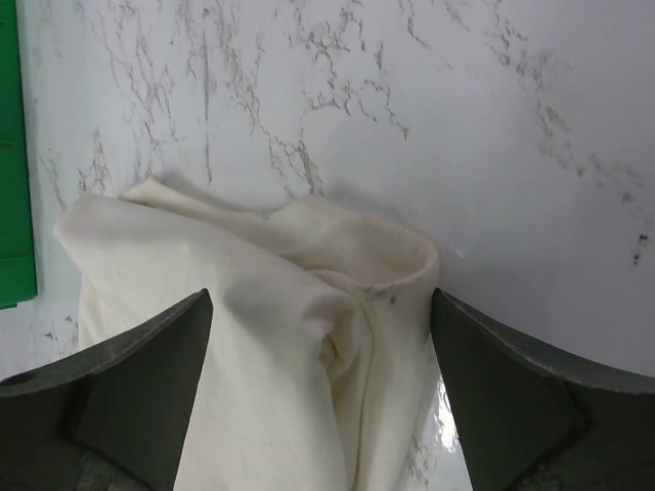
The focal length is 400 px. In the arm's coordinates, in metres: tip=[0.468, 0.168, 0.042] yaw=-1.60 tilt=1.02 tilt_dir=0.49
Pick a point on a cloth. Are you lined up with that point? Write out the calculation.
Cloth: at (321, 286)
Where the gripper would land, going straight down: (320, 302)
Gap right in the image ~ 0.003 m
Gap up in the image ~ 0.006 m
Image right, in the arm's axes = (cos(yaw), sin(yaw)) = (cos(-1.60), sin(-1.60)) = (-0.029, -1.000)
Image up, in the arm's axes = (-sin(yaw), cos(yaw)) = (1.000, -0.029)
Move = gap right * image right + gap up * image up = 0.003 * (-0.029, -1.000) + 0.006 * (1.000, -0.029) = (0.006, -0.003) m
Goal = tip + move = (0.468, 0.168) + (0.006, -0.003) = (0.474, 0.165) m
Distance to move = sqrt(0.006**2 + (-0.003)**2) = 0.007 m
Lined up (within 0.02 m)? 0.007 < 0.02, so yes
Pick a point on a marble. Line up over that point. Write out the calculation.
Marble: at (489, 123)
Where the gripper would land, going straight down: (320, 302)
Gap right in the image ~ 0.052 m
Gap up in the image ~ 0.064 m
Image right, in the arm's axes = (cos(yaw), sin(yaw)) = (cos(-1.60), sin(-1.60)) = (-0.029, -1.000)
Image up, in the arm's axes = (-sin(yaw), cos(yaw)) = (1.000, -0.029)
Move = gap right * image right + gap up * image up = 0.052 * (-0.029, -1.000) + 0.064 * (1.000, -0.029) = (0.062, -0.054) m
Goal = tip + move = (0.468, 0.168) + (0.062, -0.054) = (0.530, 0.114) m
Distance to move = sqrt(0.062**2 + (-0.054)**2) = 0.082 m
Lined up before moving (within 0.02 m)? 0.082 >= 0.02, so no
